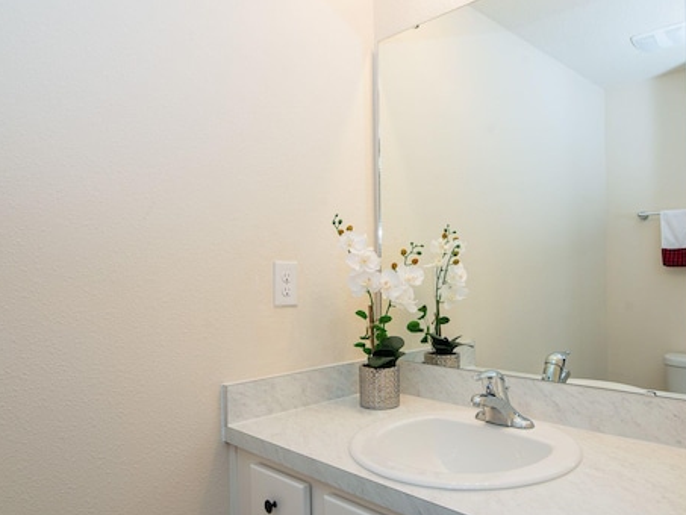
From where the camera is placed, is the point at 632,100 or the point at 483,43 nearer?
the point at 632,100

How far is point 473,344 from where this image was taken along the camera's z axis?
4.49ft

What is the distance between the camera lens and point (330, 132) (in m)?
1.48

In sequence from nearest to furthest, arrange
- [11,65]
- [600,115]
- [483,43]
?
[11,65] < [600,115] < [483,43]

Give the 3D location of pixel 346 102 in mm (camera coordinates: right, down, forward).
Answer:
(13, -470, 1534)

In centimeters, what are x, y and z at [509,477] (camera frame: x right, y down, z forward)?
(28, 37, 81)

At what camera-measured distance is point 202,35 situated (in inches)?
48.3

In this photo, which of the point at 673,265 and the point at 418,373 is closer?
the point at 673,265

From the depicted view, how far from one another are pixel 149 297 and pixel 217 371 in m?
0.24

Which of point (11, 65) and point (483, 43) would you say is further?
point (483, 43)

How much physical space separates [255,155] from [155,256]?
0.36 m

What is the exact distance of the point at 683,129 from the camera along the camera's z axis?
999 mm

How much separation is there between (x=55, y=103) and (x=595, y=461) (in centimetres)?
124

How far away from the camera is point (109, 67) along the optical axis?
42.9 inches

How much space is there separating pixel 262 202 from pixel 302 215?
0.42 feet

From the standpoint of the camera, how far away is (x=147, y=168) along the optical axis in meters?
1.13

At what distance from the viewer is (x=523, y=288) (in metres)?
1.29

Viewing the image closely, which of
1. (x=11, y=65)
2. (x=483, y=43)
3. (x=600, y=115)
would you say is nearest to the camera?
(x=11, y=65)

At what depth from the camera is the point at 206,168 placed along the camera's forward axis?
1213mm

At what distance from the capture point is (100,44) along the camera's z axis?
1.08 m

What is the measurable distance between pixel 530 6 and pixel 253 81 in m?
0.73

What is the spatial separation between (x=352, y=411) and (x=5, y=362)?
76cm

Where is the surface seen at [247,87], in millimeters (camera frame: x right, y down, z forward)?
(-238, -430, 1299)
